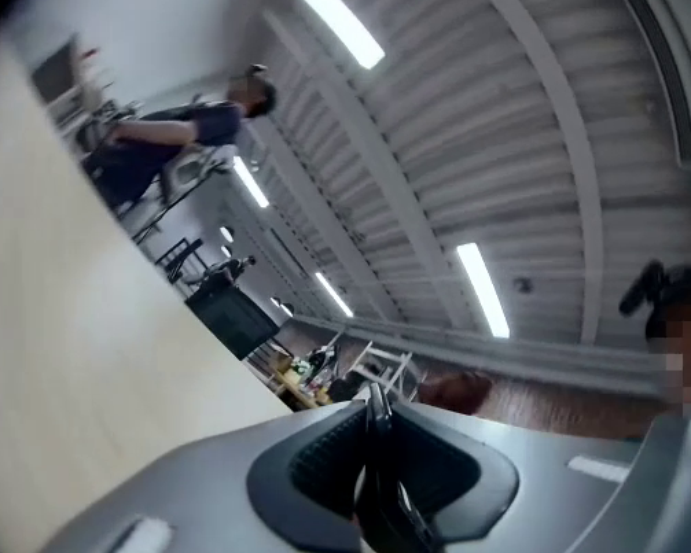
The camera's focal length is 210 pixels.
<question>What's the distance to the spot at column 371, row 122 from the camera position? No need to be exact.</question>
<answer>Around 2.09 meters.</answer>
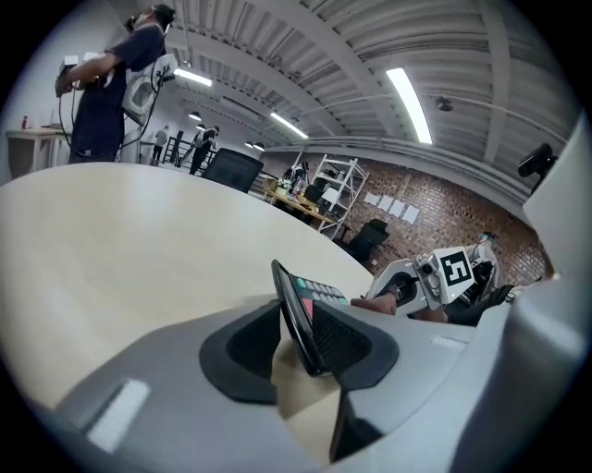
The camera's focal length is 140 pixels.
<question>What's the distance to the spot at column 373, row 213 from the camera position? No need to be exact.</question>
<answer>Around 2.63 meters.</answer>
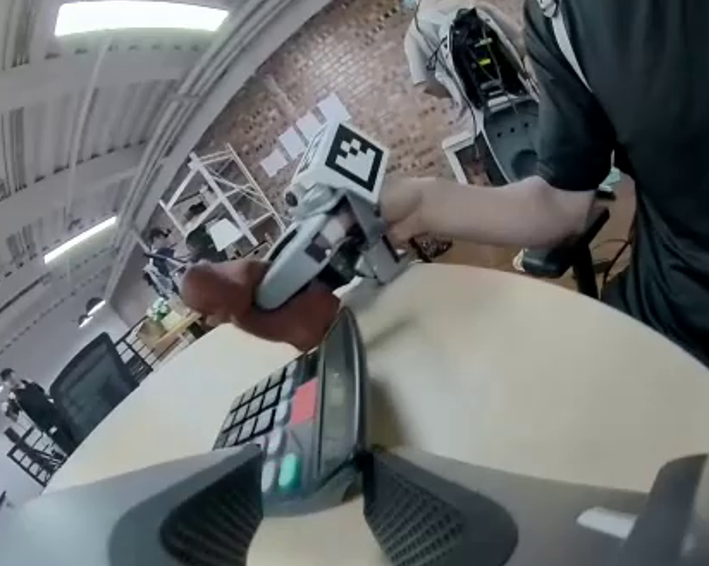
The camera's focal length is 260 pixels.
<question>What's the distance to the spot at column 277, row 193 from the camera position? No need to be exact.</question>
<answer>Around 2.92 meters.</answer>
